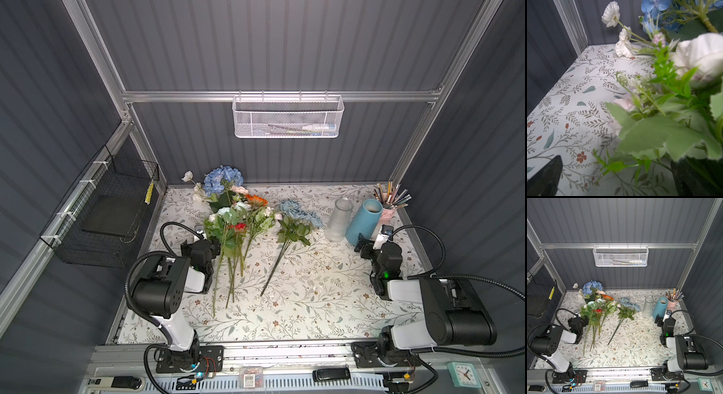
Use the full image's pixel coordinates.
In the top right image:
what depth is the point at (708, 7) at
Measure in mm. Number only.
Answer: 198
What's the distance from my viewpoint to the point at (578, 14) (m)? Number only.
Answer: 0.374
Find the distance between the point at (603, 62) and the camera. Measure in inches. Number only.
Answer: 12.0
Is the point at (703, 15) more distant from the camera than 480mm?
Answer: no
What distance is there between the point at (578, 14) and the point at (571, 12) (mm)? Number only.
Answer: 23
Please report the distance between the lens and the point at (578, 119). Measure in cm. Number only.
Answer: 19.3
